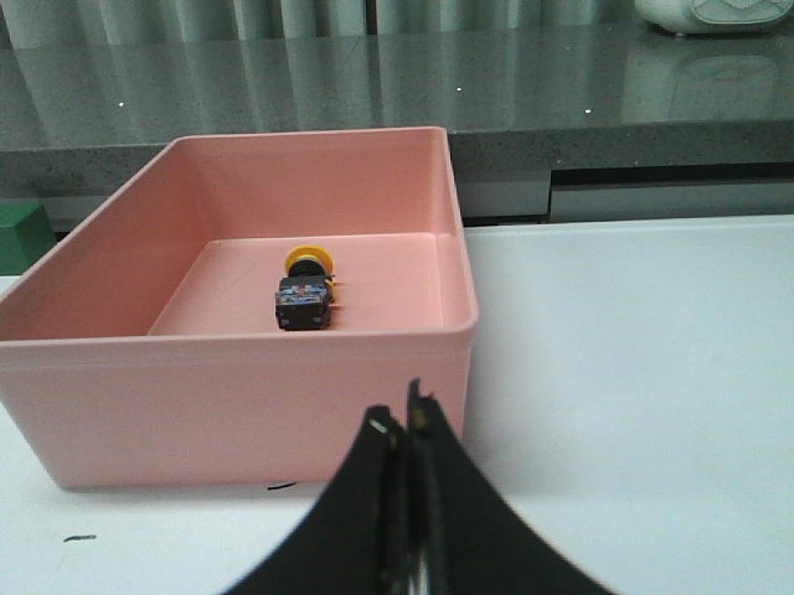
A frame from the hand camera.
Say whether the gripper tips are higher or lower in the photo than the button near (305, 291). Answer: The gripper tips are lower in the photo.
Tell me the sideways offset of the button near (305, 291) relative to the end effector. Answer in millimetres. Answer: That's 68 millimetres to the left.
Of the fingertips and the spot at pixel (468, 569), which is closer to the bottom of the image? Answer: The spot at pixel (468, 569) is nearer the bottom of the image than the fingertips.
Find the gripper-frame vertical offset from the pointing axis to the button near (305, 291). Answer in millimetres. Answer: You'd move 88 millimetres down.
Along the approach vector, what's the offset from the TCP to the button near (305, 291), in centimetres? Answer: Estimated 30.8 centimetres.
